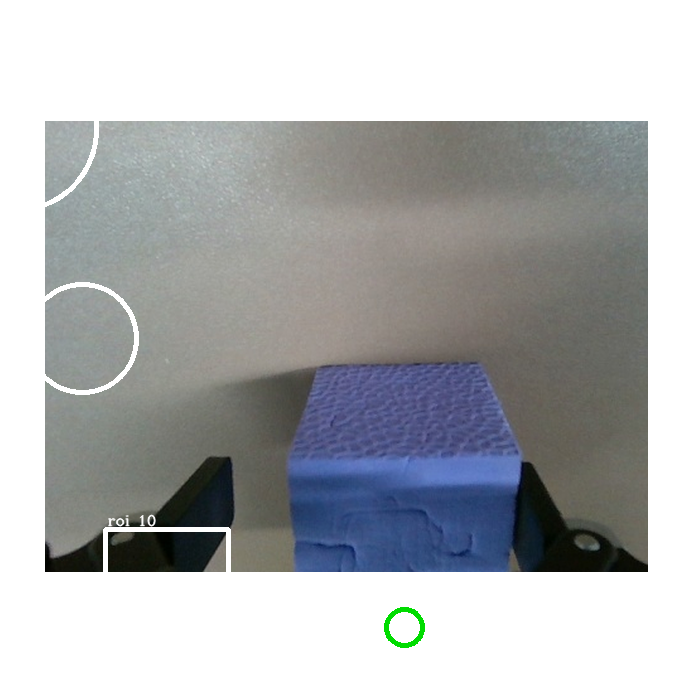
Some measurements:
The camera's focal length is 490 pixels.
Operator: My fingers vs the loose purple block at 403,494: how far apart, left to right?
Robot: 1.1 centimetres to the right
